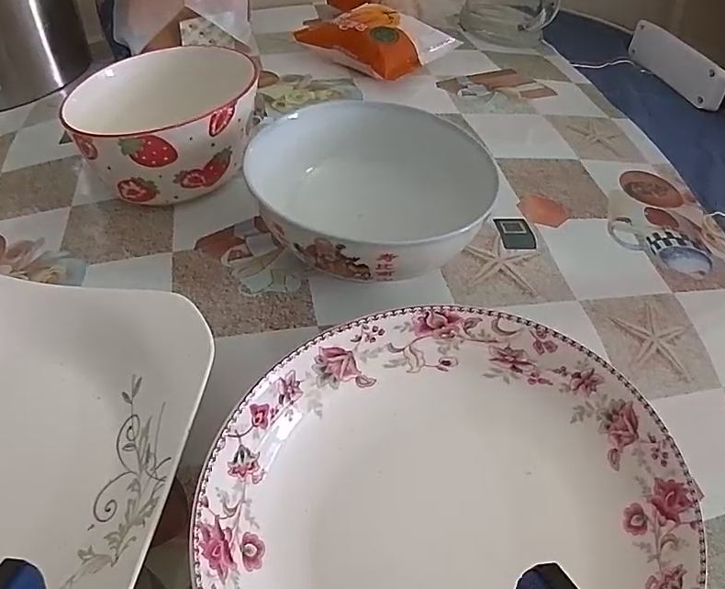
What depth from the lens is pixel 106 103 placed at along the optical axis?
0.311 metres

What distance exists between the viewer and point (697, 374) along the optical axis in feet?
0.817

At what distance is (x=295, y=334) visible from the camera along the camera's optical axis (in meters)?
0.249

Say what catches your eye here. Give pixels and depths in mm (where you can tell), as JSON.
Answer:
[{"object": "strawberry bowl", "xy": [161, 125]}, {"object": "square white plate", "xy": [18, 450], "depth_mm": 193}, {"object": "pale bowl", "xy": [372, 203], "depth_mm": 285}, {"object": "round floral plate", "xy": [450, 542], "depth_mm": 185}]

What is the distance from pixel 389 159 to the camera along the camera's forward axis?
28.9 cm

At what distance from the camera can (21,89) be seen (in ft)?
1.350

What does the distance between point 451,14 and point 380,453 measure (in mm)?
477

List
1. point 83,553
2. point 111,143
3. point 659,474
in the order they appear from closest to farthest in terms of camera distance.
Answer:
point 83,553
point 659,474
point 111,143

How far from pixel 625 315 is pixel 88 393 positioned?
25.9 centimetres

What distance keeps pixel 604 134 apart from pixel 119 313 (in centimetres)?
36.4

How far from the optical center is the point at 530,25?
48.3 cm

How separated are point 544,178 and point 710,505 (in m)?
0.219

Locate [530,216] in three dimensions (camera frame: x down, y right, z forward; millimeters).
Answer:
(-48, 98, 318)

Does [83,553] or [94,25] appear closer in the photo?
[83,553]

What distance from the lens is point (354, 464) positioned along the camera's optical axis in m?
0.203

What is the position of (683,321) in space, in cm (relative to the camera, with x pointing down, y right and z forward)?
(0.7, 17.6, 27.2)

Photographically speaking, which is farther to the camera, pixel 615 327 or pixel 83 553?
pixel 615 327

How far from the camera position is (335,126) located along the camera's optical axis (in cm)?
28.5
